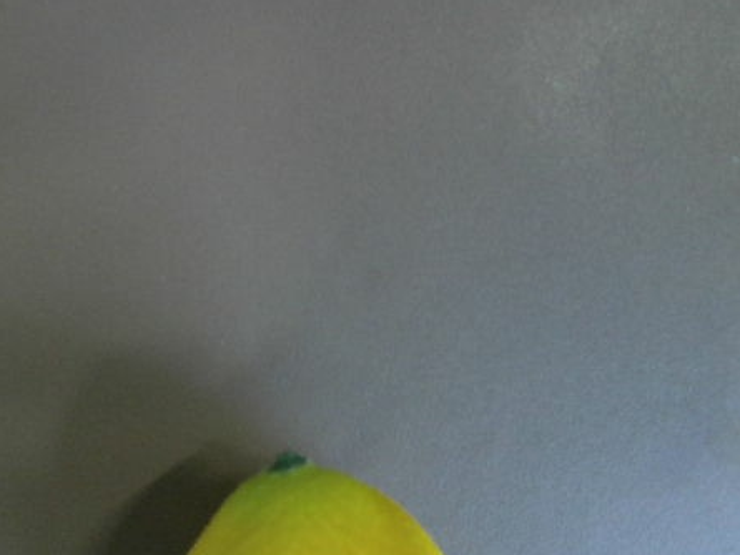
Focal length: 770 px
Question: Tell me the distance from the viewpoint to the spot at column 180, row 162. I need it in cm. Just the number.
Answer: 17.2

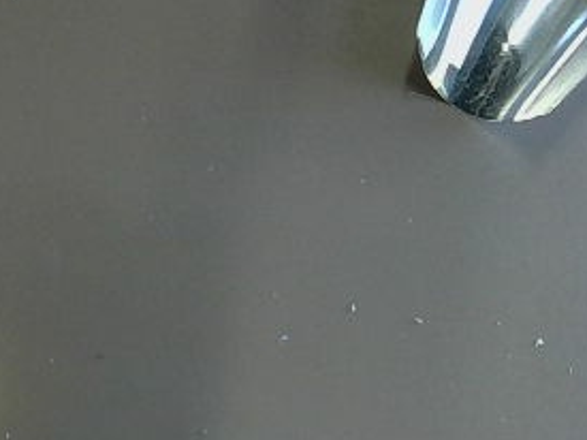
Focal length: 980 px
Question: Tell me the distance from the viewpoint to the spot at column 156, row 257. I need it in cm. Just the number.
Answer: 41.6

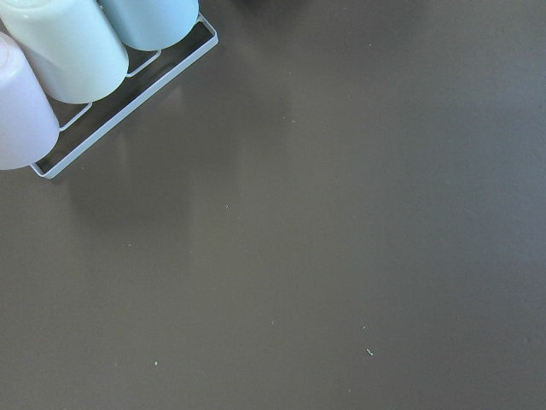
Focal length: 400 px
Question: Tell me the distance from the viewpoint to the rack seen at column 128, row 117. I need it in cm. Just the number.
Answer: 41.6

